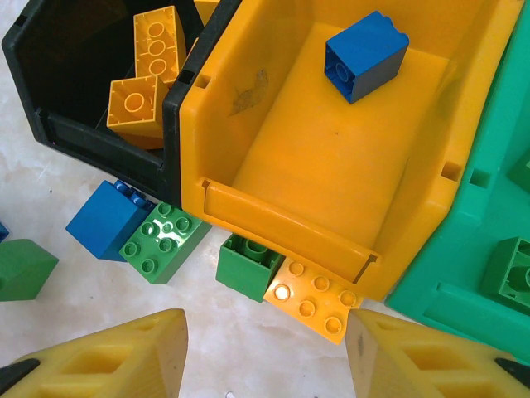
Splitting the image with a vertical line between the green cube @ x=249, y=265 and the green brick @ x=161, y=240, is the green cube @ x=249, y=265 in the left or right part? right
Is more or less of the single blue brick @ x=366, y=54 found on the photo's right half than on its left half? more
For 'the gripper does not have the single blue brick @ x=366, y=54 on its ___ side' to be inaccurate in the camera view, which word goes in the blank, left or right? right
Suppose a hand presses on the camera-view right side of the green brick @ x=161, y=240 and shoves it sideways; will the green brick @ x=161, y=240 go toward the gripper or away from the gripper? away from the gripper
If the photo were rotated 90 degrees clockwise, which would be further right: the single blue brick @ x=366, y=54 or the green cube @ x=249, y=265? the single blue brick
